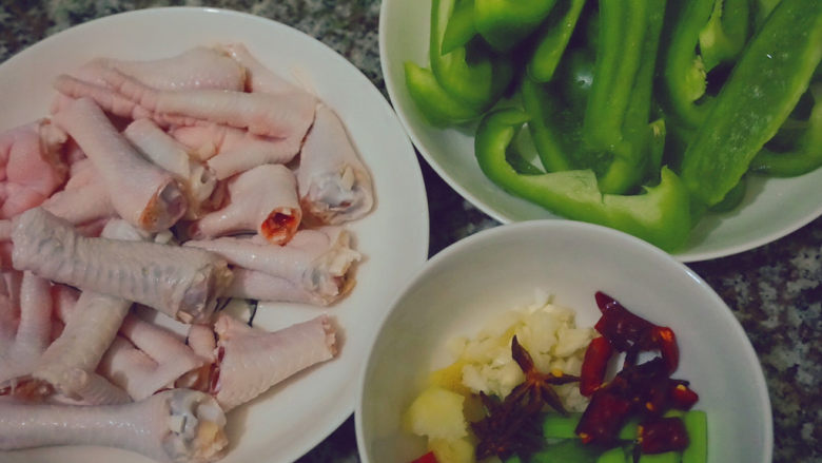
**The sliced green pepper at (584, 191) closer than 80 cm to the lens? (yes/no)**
Yes

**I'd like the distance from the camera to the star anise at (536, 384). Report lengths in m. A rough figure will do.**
~0.34 m

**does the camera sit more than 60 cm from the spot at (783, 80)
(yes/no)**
No

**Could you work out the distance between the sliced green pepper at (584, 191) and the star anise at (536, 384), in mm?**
~64 mm

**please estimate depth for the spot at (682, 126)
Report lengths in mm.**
~372 mm

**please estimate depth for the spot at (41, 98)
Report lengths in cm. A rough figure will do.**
~41 cm

